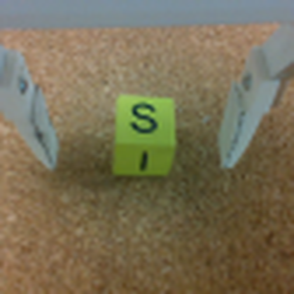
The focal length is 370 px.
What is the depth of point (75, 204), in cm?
21.8
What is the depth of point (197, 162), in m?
0.237
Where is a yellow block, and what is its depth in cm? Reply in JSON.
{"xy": [145, 134], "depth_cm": 20.1}
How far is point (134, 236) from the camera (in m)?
0.210
